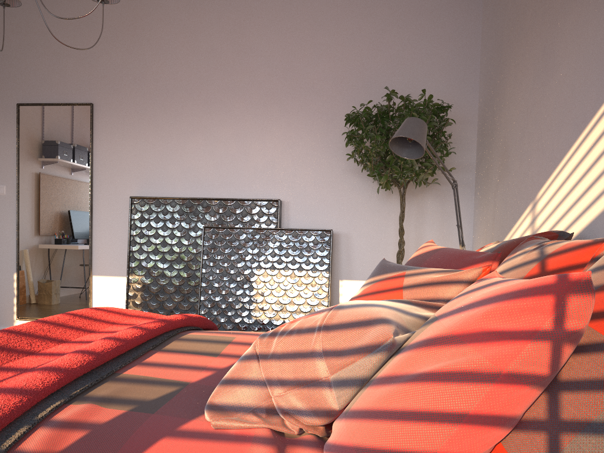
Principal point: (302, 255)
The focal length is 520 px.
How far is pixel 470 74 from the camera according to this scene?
3965mm

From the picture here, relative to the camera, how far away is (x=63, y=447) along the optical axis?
1.16 metres

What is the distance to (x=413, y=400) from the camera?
0.90 m

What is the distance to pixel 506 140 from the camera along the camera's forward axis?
3088 millimetres

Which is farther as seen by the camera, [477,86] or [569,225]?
[477,86]

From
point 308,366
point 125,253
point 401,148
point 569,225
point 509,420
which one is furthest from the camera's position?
point 125,253

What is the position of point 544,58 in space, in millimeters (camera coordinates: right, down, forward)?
(1131, -918, 2440)

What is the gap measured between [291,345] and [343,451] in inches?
14.5

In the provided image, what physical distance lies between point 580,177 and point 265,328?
8.44ft

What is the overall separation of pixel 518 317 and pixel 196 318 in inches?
70.0

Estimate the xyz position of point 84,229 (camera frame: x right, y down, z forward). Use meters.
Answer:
(-1.84, -0.22, 4.42)

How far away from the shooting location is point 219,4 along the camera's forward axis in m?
4.19

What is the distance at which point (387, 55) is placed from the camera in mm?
4039

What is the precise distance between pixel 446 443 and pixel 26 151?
15.1ft

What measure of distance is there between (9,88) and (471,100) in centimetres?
383

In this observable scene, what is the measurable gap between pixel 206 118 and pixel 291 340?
3315 millimetres

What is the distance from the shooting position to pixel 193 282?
165 inches

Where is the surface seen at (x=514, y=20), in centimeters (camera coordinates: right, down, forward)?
(122, -135, 300)

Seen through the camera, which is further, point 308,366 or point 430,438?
point 308,366

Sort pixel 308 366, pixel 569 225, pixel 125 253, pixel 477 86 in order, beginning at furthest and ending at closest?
pixel 125 253
pixel 477 86
pixel 569 225
pixel 308 366

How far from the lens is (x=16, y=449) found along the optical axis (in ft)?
3.77

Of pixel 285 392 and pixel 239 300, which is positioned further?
pixel 239 300

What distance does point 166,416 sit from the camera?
4.36 feet
